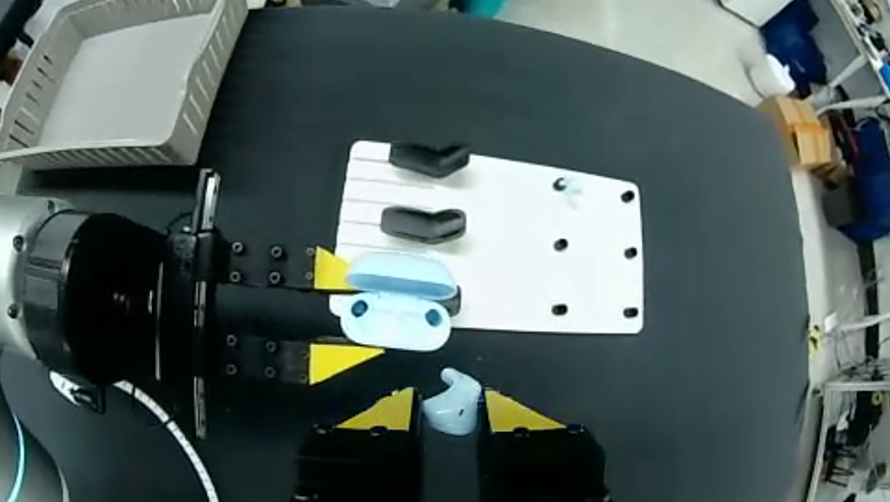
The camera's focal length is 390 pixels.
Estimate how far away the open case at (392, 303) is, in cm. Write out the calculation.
Physical size ≈ 4.3 cm
Edge pixels: (387, 347), (398, 252)
Size in pixels = √((398 − 387)² + (347 − 252)²) = 96 px
Depth = focal length × physical size / size in pixels = 390 × 4.3 / 96 = 17.5 cm
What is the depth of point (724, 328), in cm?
38.4
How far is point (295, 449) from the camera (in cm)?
28.8
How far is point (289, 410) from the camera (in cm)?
29.5
